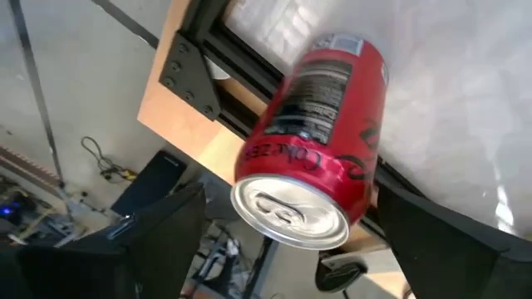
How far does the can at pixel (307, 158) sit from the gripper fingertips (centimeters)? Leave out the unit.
1.9
